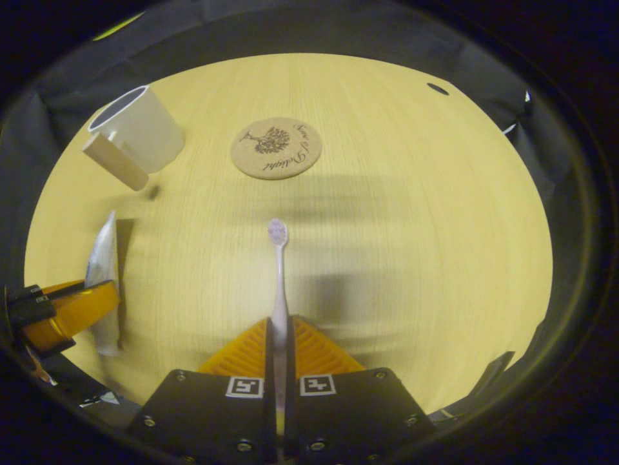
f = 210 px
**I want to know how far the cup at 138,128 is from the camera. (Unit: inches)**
Around 4.3 inches.

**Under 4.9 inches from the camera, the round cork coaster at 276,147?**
No.

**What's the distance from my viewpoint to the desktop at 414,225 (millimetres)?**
Around 167 millimetres.

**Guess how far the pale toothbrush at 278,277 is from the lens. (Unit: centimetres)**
Around 14.6 centimetres.

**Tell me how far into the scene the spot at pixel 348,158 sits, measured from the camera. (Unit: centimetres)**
Around 18.4 centimetres.

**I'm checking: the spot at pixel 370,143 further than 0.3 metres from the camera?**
No.

